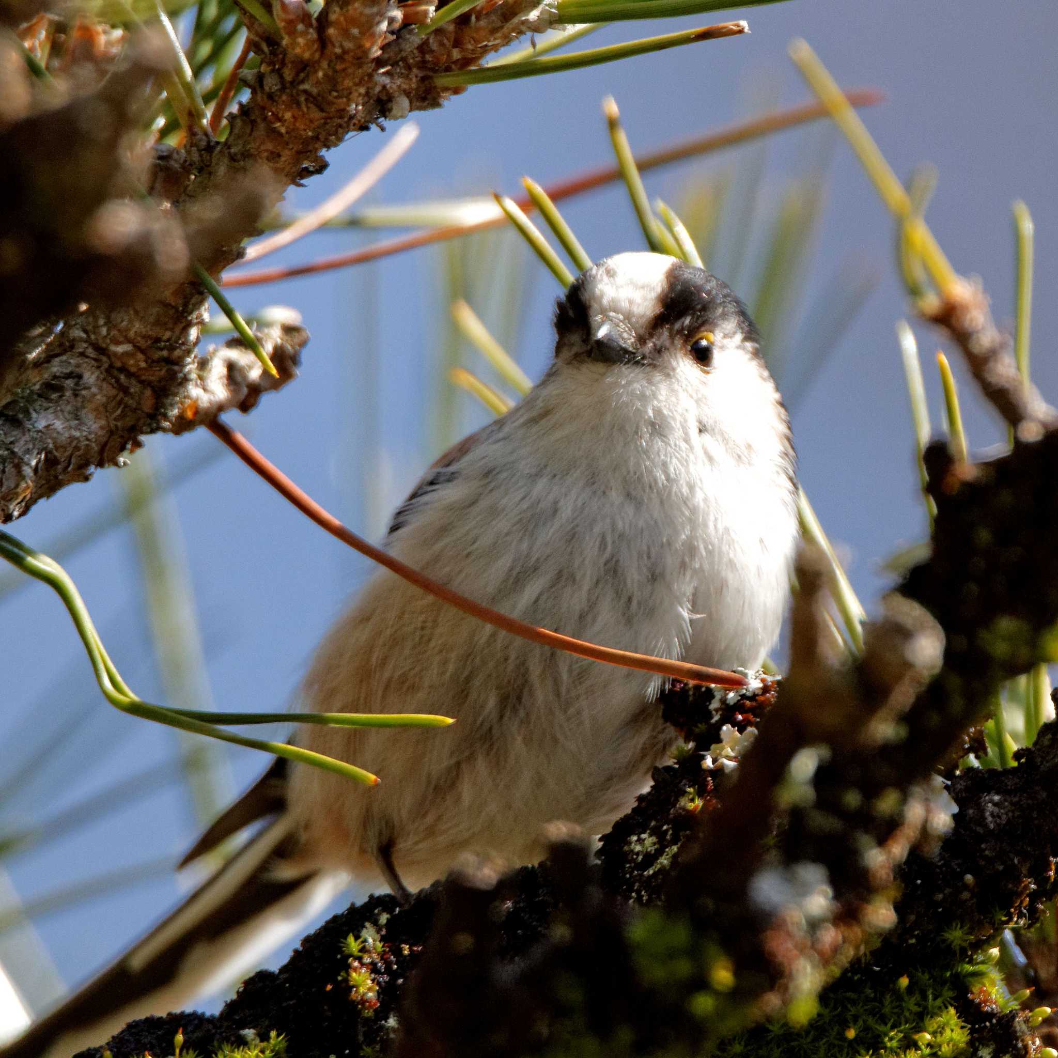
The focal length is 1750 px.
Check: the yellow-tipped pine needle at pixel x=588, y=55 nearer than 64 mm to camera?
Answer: No.
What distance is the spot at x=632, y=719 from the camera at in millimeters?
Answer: 192
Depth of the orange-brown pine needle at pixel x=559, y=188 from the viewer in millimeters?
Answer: 192
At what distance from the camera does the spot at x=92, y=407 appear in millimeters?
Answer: 152
